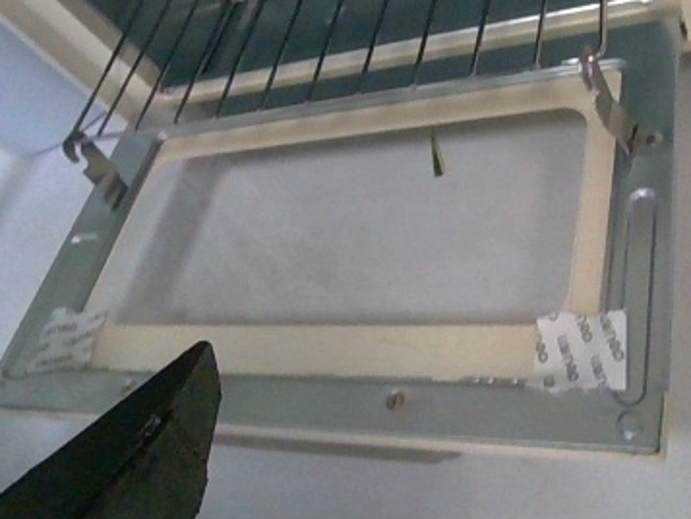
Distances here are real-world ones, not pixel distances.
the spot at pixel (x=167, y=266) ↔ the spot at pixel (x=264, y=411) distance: 153 millimeters
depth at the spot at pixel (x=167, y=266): 402 millimeters
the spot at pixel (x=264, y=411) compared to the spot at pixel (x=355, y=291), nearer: the spot at pixel (x=264, y=411)
